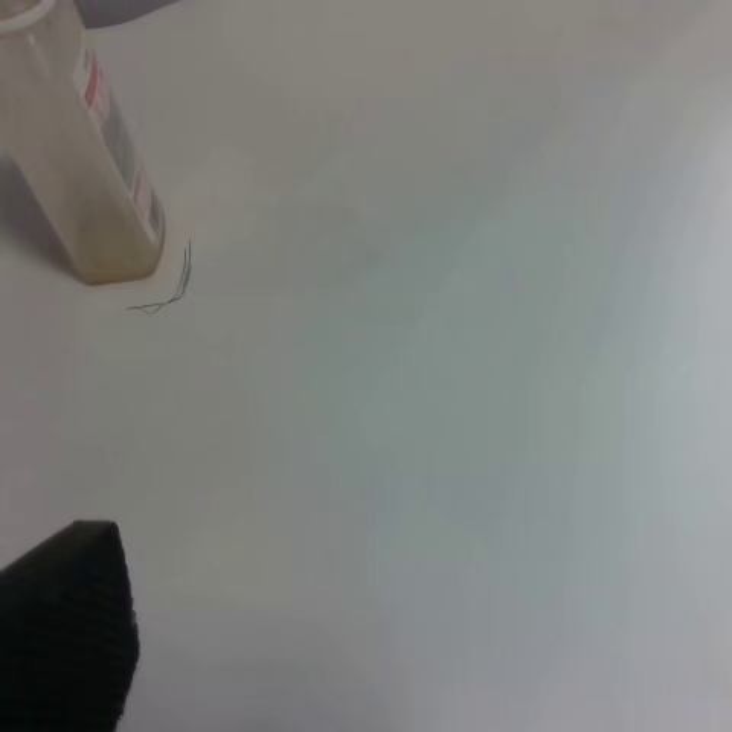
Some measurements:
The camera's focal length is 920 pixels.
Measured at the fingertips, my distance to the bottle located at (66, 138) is 14.3 inches.
